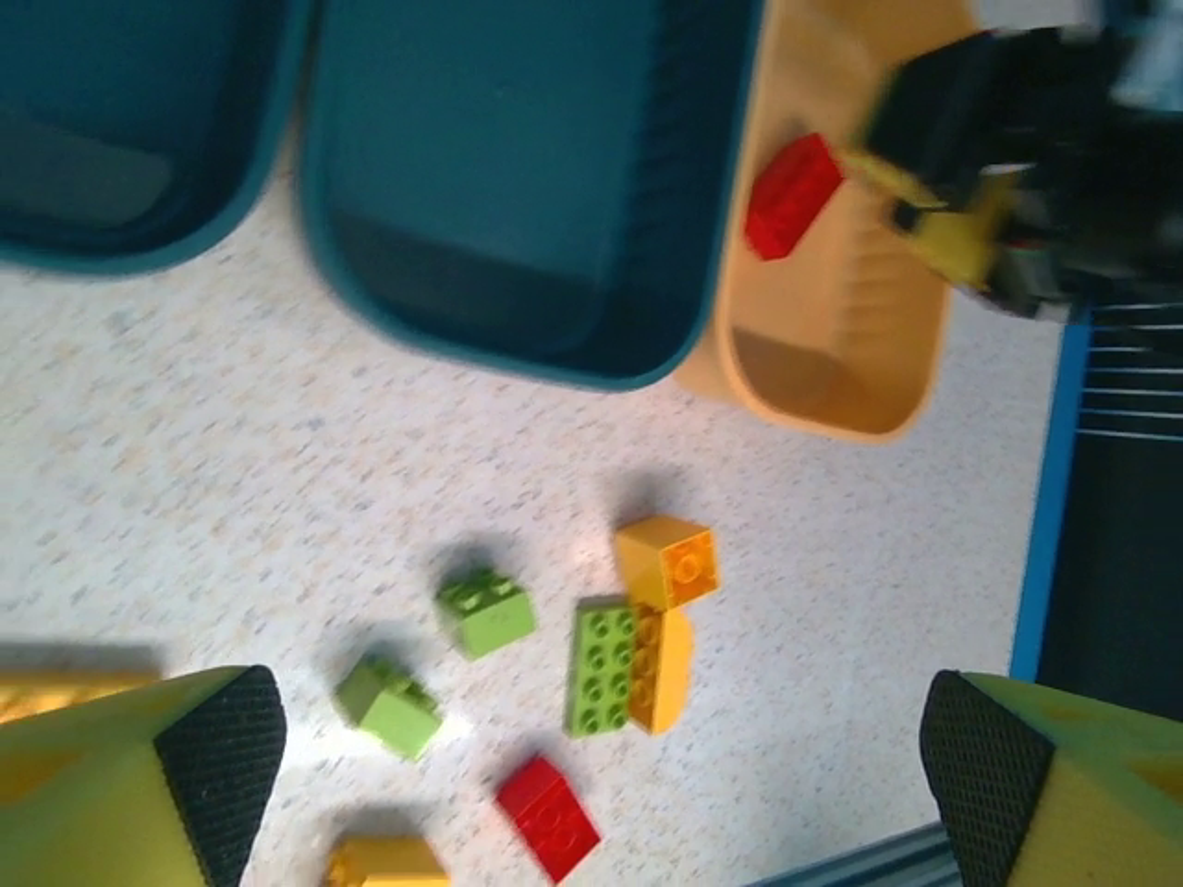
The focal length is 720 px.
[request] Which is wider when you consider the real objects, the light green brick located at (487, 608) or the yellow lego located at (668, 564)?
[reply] yellow lego
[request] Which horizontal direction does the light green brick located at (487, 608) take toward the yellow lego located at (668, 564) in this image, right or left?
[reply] right
